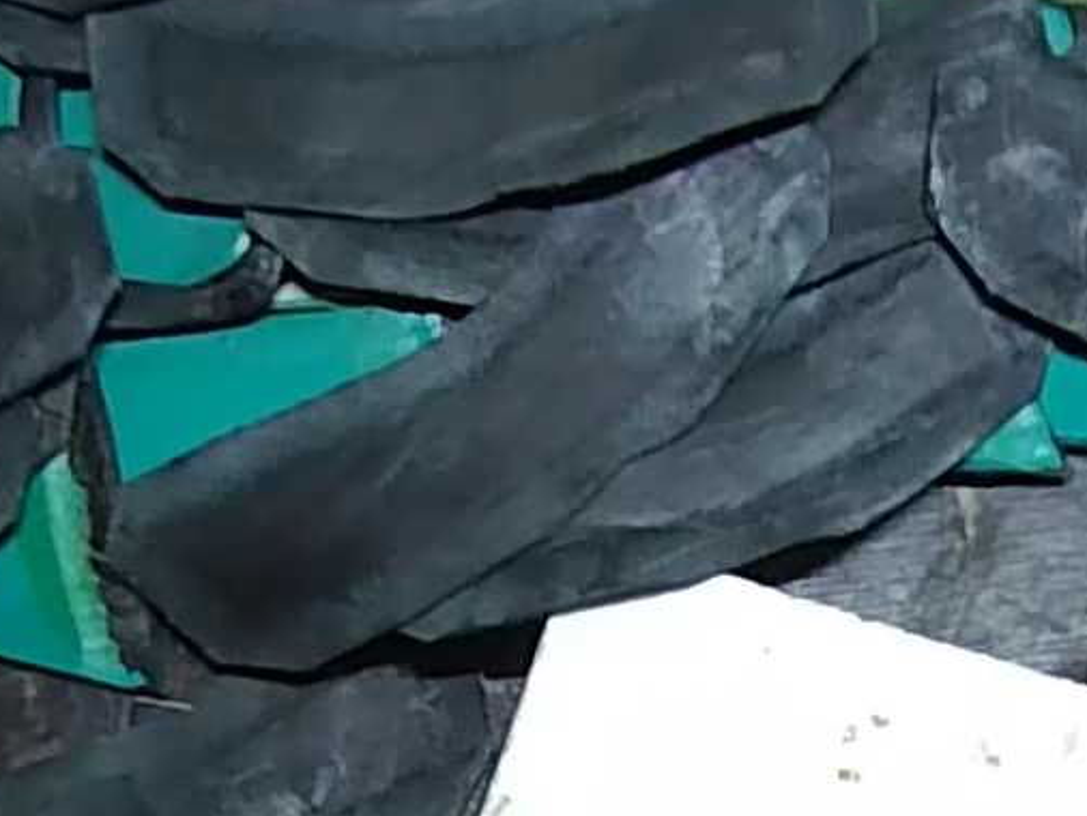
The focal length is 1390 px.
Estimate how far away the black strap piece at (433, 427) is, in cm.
25.8
